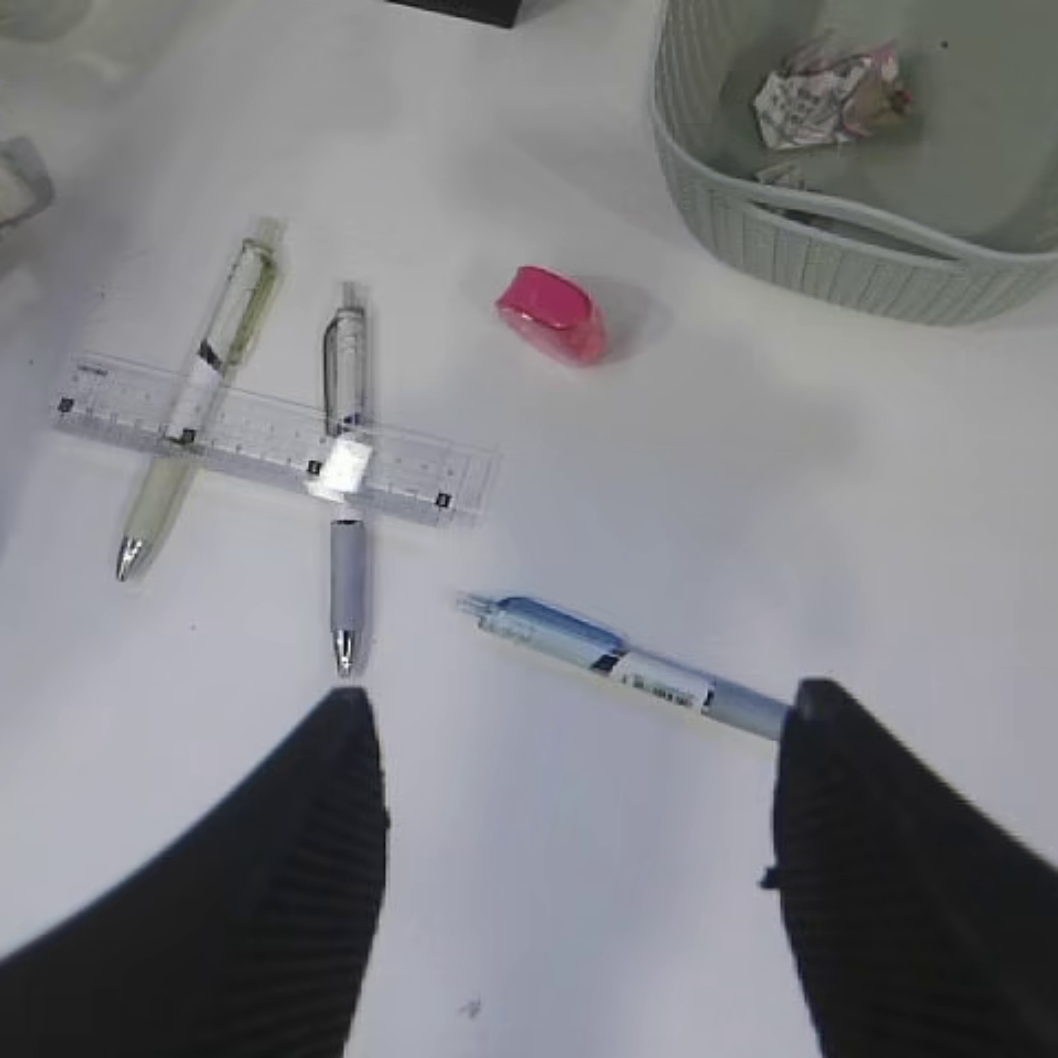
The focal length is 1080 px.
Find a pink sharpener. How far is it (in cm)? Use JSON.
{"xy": [545, 307], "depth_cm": 37.6}
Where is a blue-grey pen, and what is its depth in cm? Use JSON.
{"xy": [516, 618], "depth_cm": 37.9}
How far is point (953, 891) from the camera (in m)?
0.077
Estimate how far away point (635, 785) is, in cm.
37.0
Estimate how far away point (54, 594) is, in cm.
40.5
